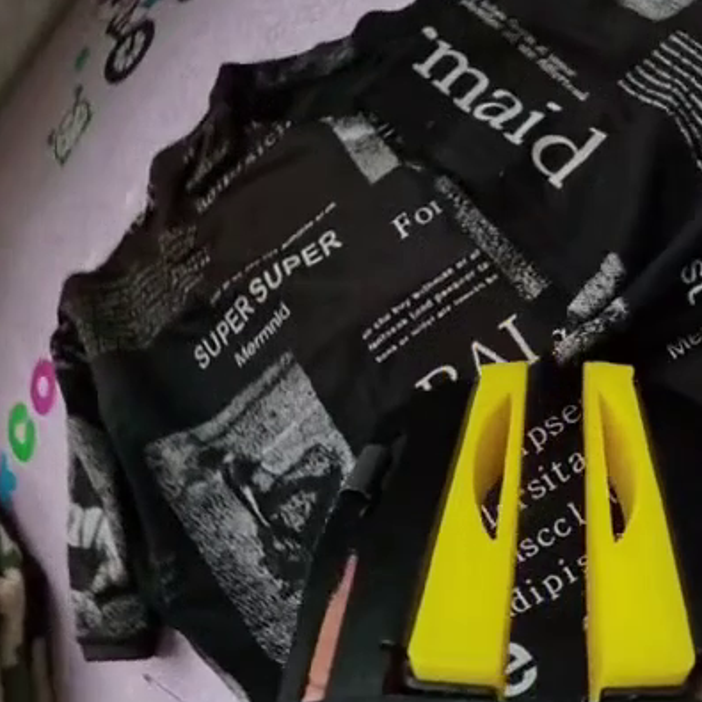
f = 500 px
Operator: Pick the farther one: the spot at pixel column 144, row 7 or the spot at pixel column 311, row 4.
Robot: spot at pixel column 144, row 7
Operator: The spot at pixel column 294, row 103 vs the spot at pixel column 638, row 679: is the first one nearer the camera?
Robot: No.
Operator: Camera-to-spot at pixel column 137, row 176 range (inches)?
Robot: 13.7
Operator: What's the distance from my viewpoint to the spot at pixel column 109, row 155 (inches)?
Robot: 14.5
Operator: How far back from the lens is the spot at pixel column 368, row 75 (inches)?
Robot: 10.3
